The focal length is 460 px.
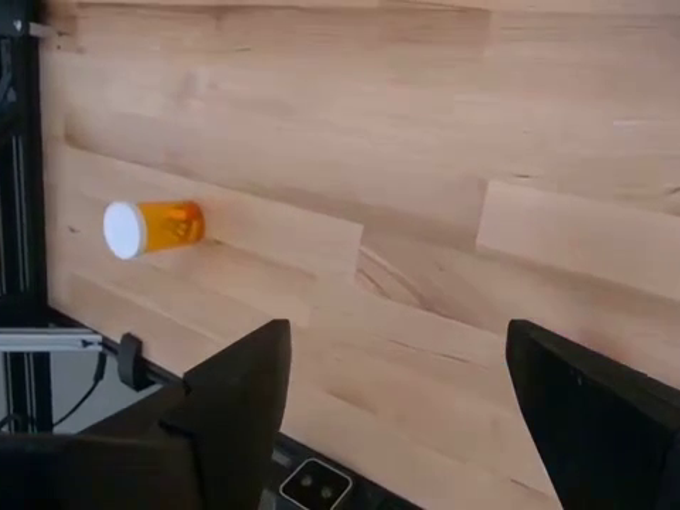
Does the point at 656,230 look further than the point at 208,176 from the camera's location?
No

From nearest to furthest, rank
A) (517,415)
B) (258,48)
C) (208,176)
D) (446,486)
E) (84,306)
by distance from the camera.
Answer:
(517,415) < (446,486) < (258,48) < (208,176) < (84,306)

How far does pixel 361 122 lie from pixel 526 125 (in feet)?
0.349

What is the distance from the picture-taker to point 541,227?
10.20 inches

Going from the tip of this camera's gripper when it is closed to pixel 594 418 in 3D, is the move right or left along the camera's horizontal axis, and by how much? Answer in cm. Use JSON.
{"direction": "right", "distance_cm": 2.6}

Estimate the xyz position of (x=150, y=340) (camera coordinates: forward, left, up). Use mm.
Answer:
(474, 191, -87)

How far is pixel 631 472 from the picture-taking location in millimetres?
64

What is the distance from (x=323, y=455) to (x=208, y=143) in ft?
0.893

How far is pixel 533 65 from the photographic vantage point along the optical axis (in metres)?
0.249

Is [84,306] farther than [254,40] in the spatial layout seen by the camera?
Yes

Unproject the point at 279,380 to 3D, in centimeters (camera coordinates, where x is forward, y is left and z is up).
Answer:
(9.6, 1.2, -2.6)

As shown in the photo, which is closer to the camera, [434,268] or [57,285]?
[434,268]

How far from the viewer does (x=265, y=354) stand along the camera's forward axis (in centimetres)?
8.5

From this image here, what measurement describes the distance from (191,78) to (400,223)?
219mm

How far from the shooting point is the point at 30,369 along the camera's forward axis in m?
0.589

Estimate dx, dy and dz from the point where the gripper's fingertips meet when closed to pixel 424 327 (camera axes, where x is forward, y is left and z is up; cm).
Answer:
(20.0, -4.2, -3.0)

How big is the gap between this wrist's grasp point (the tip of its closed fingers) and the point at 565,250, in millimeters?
185

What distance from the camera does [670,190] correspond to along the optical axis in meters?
0.224

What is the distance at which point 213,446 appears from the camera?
6.4 centimetres

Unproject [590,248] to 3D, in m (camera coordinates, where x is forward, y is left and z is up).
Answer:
(0.248, -0.138, 0.003)

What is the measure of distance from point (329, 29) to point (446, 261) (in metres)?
0.175

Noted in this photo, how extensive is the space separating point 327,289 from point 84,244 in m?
0.315

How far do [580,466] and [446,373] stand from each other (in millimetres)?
234

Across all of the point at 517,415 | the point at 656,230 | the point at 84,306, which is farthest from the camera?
the point at 84,306

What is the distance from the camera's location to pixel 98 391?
542 mm

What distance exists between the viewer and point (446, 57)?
0.896 ft

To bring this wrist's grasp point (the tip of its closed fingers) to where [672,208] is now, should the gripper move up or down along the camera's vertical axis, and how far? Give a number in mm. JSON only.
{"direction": "up", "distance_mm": 43}
